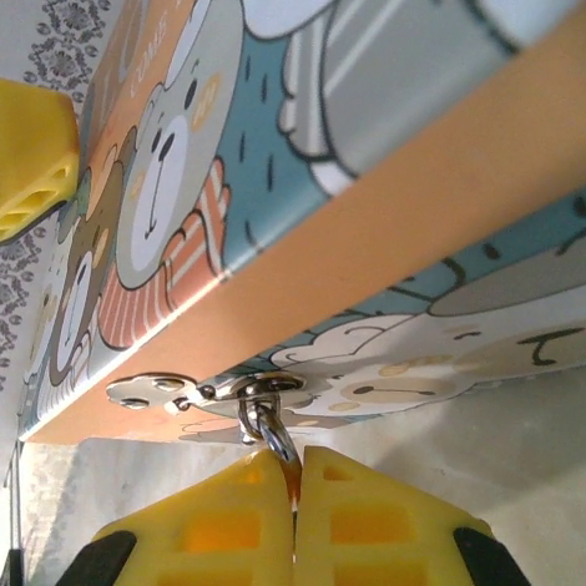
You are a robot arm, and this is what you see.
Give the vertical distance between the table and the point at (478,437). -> about 0 cm
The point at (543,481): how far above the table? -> about 0 cm
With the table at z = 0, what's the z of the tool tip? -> about 3 cm
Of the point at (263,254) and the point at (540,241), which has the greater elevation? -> the point at (263,254)
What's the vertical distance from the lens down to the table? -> about 9 cm
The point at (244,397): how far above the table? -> about 4 cm
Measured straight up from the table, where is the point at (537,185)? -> about 5 cm
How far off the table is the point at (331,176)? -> about 7 cm
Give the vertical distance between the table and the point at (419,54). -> about 7 cm
